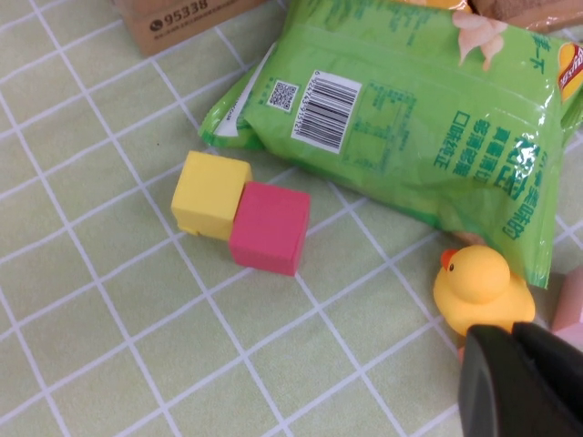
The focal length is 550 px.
**Question:** If a marble started at the green bag at <440, 113> and rolled straight toward the left edge of the photo, would it cross the photo's centre line?
**Answer:** yes

**Question:** Turn this picture through a full turn: is the green bag at <440, 113> then on the left or right of it?
**Answer:** right

